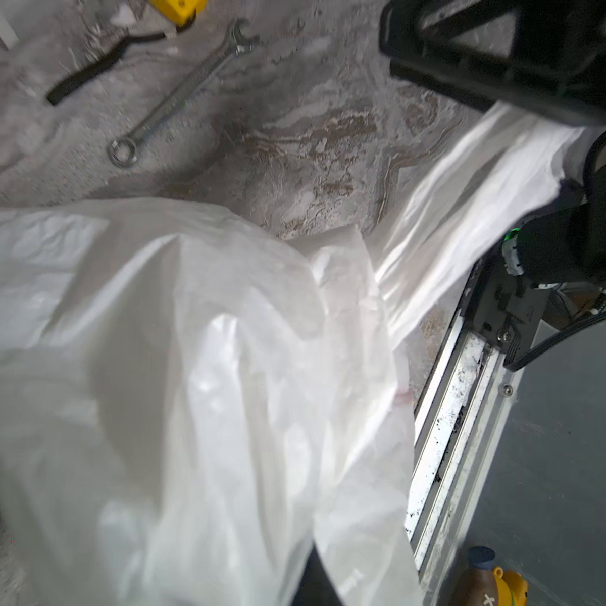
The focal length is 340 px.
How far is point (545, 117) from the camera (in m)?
0.112
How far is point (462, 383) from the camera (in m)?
0.331
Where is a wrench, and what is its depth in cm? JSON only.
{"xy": [122, 150], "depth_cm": 28.7}
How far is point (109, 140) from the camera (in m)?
0.286
